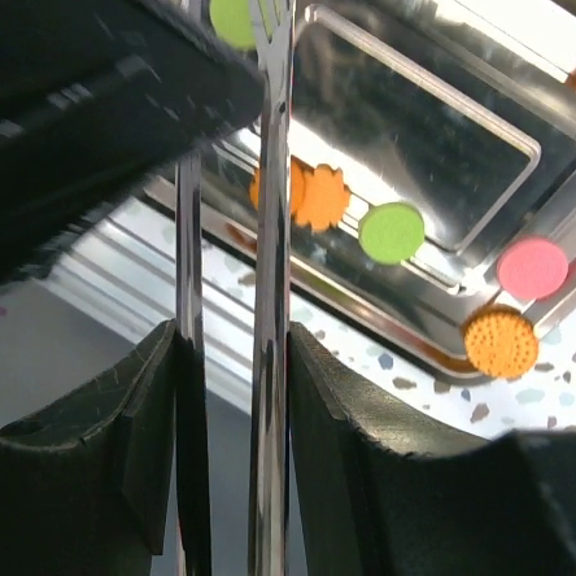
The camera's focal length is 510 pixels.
Two claims: the pink disc @ (x=533, y=265) is to the left of the green disc @ (x=392, y=232), or the pink disc @ (x=533, y=265) is to the right of the green disc @ (x=392, y=232), from the camera's view. Which direction appears in the false claim: right or left? -> left
If this photo were mirrored left-to-right, would the green disc @ (x=392, y=232) then appear to the left of the pink disc @ (x=533, y=265)? -> no
